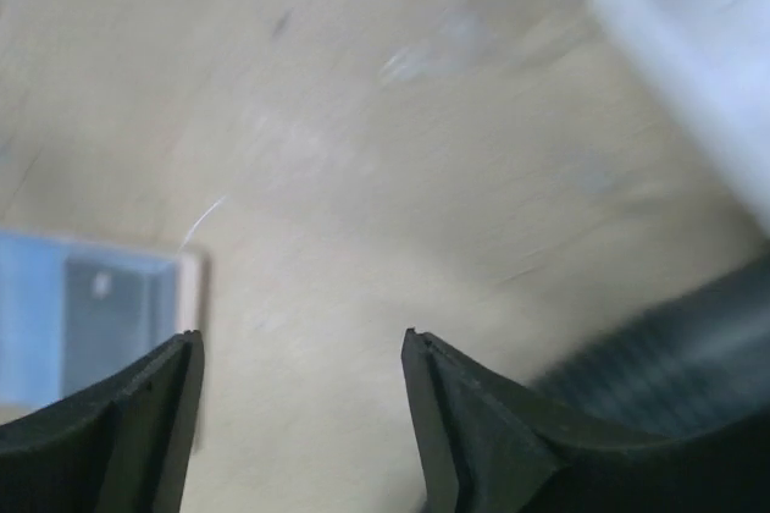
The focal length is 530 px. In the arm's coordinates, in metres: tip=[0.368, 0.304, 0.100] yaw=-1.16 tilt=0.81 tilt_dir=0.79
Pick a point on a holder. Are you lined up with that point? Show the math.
Holder: at (77, 314)
Where the gripper would land if it went straight down: (379, 312)
Offset right in the picture ≈ -0.162 m
Offset up in the picture ≈ -0.008 m
Picture right, in the arm's axes = (cos(yaw), sin(yaw)) = (cos(-1.16), sin(-1.16)) = (0.399, -0.917)
Picture up, in the arm's axes = (-sin(yaw), cos(yaw)) = (0.917, 0.399)
Move = offset right * picture right + offset up * picture up = -0.162 * (0.399, -0.917) + (-0.008) * (0.917, 0.399) = (-0.072, 0.145) m
Goal = tip + move = (0.368, 0.304) + (-0.072, 0.145) = (0.296, 0.449) m
Length of the move = sqrt((-0.072)^2 + 0.145^2) = 0.162 m
Lined up (within 0.02 m)? 0.162 >= 0.02, so no
